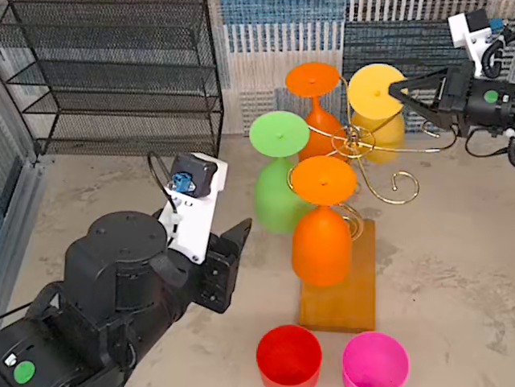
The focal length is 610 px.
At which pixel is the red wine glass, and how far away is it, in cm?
(287, 354), 77.7 cm
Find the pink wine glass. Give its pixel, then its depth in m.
(377, 366), 0.813 m
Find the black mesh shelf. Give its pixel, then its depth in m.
(96, 51), 1.108 m
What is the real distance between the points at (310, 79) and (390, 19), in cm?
31.1
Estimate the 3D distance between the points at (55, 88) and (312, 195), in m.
0.688
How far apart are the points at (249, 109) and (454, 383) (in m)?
0.645
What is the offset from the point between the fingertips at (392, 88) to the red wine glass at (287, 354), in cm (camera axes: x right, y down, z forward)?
-13.4, 33.7, 0.4
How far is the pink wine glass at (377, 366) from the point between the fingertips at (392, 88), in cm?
36.5
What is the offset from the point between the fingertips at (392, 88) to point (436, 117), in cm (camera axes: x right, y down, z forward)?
4.6, 4.2, -4.6
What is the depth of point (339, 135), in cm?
78.9
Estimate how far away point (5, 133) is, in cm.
118.9
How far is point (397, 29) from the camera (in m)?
1.091
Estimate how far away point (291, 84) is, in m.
0.845
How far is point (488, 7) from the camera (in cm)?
106.3
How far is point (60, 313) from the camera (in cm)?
46.3
